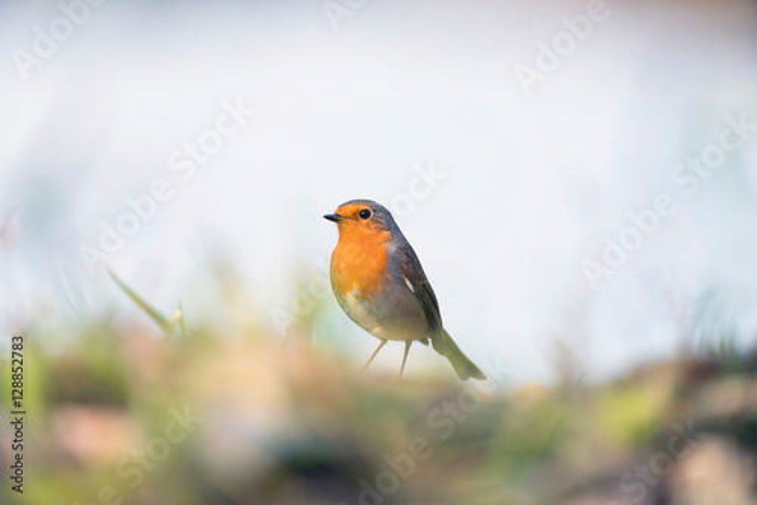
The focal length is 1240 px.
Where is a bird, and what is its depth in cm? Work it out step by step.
Position in the image: (388, 285)
Edges: (336, 209), (464, 380)
Apparent size = sqrt((464 - 336)^2 + (380 - 209)^2) = 214 px
Real size: about 13.6 cm
Distance = focal length * real size / apparent size = 1240 * 13.6 / 214 = 78.8 cm
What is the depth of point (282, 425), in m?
0.545
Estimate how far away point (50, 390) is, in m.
0.584
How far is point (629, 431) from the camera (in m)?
0.611
